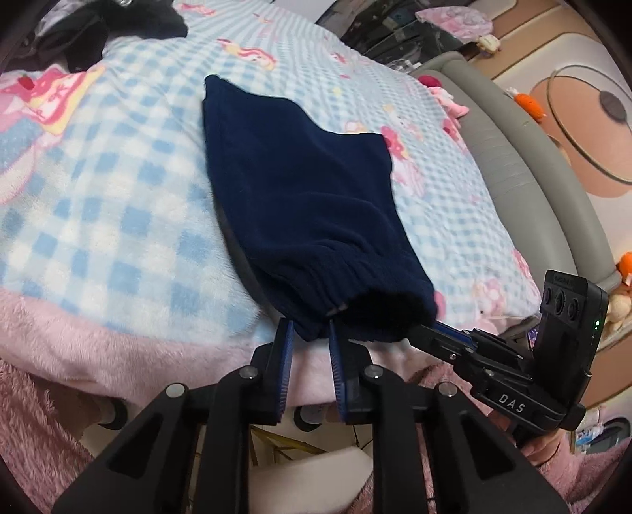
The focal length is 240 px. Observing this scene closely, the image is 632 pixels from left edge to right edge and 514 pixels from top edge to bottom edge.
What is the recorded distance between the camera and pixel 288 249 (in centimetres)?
12.7

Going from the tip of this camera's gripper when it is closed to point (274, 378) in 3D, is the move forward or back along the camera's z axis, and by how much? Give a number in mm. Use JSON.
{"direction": "back", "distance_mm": 55}

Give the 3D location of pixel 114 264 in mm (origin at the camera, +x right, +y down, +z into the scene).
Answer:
(-92, 1, 89)

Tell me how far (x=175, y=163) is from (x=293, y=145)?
98 millimetres

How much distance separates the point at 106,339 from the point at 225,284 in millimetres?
69

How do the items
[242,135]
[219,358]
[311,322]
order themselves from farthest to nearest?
[242,135], [311,322], [219,358]

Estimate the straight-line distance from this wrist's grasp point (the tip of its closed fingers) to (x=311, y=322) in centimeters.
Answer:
0.3

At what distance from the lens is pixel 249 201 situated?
0.464 ft

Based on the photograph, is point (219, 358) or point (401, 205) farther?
point (401, 205)

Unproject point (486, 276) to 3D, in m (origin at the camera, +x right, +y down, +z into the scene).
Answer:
(0.354, 0.026, 0.392)

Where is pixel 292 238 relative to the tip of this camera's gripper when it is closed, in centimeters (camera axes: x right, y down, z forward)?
(-0.9, -4.9, 1.2)

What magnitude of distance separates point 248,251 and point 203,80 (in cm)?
21.3

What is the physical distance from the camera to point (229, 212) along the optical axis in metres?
0.13

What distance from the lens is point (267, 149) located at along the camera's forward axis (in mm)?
171

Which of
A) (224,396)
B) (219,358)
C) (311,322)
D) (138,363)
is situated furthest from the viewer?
(311,322)

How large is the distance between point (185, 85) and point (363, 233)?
223 millimetres

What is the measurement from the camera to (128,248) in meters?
0.09

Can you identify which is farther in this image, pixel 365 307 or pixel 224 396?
pixel 365 307

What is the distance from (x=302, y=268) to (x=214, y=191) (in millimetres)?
71

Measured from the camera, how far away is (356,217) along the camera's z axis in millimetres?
160

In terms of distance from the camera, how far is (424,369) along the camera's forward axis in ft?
0.63

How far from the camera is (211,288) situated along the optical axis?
0.12 m

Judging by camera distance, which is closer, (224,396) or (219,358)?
(224,396)

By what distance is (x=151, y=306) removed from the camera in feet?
0.31

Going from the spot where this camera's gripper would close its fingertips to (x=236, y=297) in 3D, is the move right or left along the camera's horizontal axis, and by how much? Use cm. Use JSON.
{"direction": "left", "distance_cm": 3.9}

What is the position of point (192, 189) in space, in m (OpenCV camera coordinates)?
(-0.066, -0.041, 0.121)

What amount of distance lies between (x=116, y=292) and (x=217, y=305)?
5.2cm
